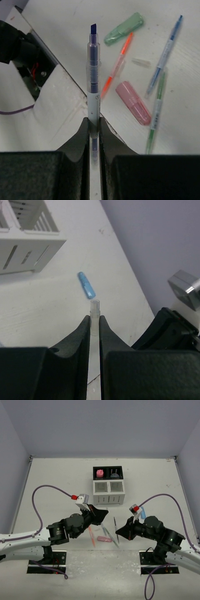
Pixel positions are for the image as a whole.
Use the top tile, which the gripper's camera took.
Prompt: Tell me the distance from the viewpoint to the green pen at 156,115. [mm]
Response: 272 millimeters

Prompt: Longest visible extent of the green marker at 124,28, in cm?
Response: 8.4 centimeters

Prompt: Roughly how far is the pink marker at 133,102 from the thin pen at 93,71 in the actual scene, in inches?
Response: 7.5 inches

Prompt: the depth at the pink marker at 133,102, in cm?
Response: 29.2 centimeters

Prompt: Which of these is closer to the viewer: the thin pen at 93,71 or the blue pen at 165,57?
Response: the thin pen

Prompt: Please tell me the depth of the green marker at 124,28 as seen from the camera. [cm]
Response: 33.2 centimeters

